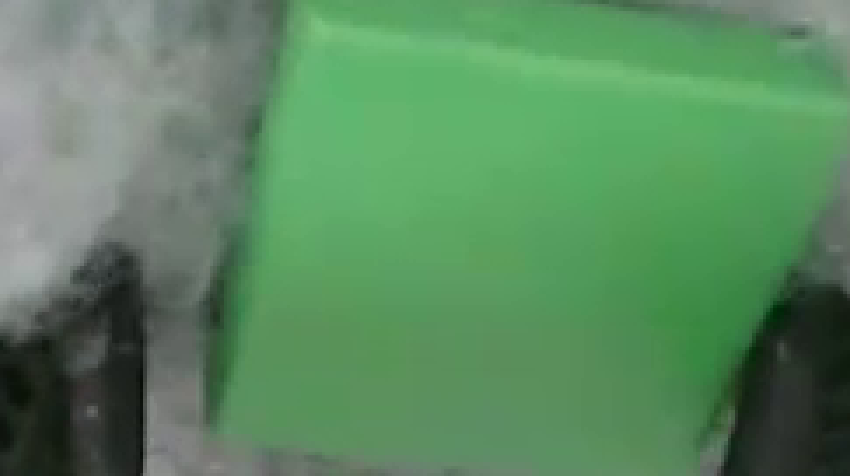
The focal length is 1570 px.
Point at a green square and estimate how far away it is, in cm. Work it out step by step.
Pixel: (533, 215)
Edge pixels: (254, 195), (783, 279)
Size in the image = √((783 - 254)² + (279 - 195)²) = 536 px
True size ≈ 3.5 cm
Depth = focal length · true size / size in the image = 1570 · 3.5 / 536 = 10.3 cm
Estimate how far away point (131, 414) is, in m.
0.114
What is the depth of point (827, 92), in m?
0.097
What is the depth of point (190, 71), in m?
0.108
